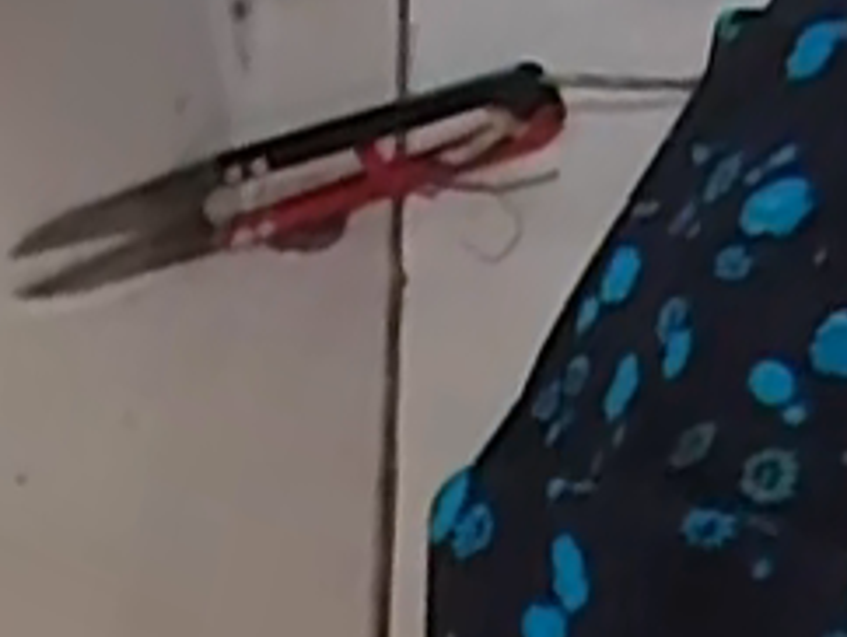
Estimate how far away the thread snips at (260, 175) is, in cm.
36.8
